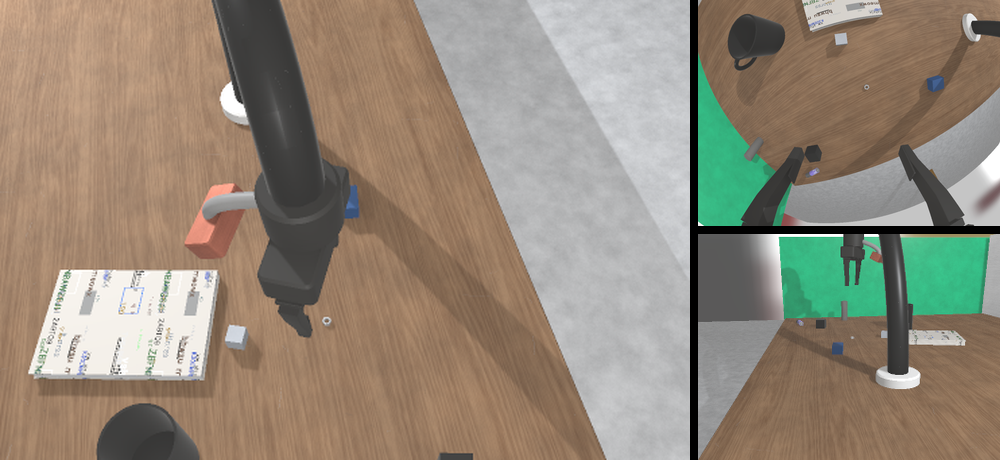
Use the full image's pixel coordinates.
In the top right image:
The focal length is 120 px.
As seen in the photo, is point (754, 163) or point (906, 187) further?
point (906, 187)

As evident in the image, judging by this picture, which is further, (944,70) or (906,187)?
(906,187)

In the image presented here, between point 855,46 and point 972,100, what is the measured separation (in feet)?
1.493

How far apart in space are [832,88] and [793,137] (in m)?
0.183

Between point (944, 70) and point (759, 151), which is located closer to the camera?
point (944, 70)

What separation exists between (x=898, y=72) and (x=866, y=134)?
175mm

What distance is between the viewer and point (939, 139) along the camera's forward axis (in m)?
1.251

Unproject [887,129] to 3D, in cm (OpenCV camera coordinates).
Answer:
(10.2, 4.3, 30.4)

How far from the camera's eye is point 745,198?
0.760ft

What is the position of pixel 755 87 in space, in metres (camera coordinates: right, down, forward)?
(-0.240, -0.067, 0.237)

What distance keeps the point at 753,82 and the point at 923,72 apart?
42.0 cm

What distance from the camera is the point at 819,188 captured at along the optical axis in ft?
5.489

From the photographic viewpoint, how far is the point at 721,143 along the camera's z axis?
24.2 centimetres

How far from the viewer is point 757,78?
22.7cm

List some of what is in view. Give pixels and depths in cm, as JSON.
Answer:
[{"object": "battery", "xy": [812, 172], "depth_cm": 36.5}, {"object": "cylinder", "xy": [753, 148], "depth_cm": 26.8}, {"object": "block", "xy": [841, 39], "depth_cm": 18.6}, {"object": "nut", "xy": [867, 88], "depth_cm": 24.7}, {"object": "mug", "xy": [762, 42], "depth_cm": 13.3}]

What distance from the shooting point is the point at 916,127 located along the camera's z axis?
1.005 feet

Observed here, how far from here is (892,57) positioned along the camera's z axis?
221mm

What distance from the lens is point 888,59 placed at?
0.223m
